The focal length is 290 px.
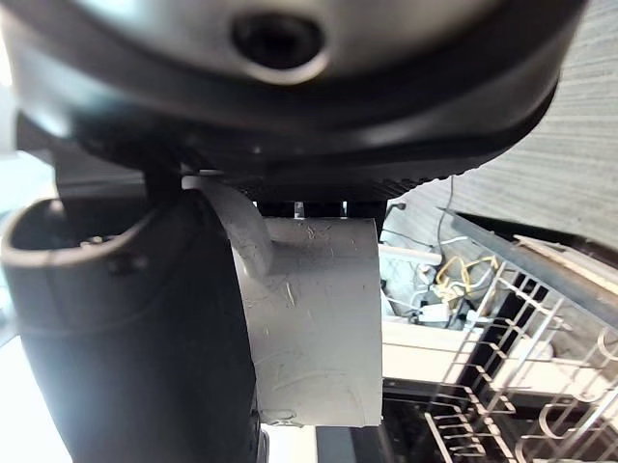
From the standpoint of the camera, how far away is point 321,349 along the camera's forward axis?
0.088 metres

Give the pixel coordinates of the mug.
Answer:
[315, 318]

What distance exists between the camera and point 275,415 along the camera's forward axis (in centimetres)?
8.5

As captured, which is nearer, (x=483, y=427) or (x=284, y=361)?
(x=284, y=361)

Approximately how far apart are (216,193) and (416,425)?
45.7 cm

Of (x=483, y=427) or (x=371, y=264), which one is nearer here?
(x=371, y=264)

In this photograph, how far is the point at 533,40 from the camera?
0.142 ft

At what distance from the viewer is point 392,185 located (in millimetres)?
80

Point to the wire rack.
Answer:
[521, 386]

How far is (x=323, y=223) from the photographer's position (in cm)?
10.5

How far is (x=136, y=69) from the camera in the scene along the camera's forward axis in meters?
0.043

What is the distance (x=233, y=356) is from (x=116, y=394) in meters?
0.026

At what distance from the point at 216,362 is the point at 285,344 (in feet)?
0.091

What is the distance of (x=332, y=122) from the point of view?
2.02 inches

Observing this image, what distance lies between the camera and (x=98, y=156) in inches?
1.89

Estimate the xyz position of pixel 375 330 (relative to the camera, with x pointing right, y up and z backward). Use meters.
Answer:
(0.020, -0.027, -0.089)

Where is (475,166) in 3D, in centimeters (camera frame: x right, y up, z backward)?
(3.9, 1.8, -6.7)

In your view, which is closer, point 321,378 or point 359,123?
point 359,123

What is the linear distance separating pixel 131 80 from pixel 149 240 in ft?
0.080
